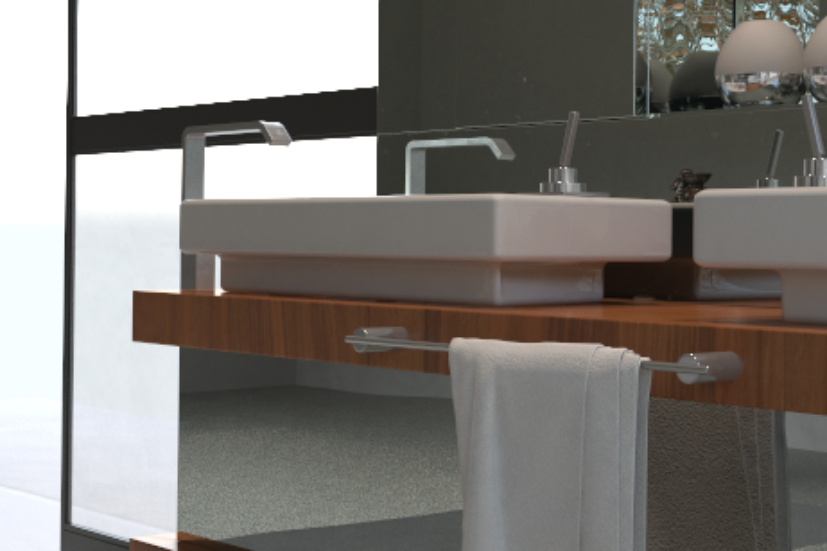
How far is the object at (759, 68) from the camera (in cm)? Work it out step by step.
Edges: (715, 62), (803, 62)
True size ≈ 12.8 cm
Size in the image = 803 - 715 = 88 px
Focal length ≈ 1590 px
Distance from the camera = focal length * true size / size in the image = 1590 * 12.8 / 88 = 231.3 cm
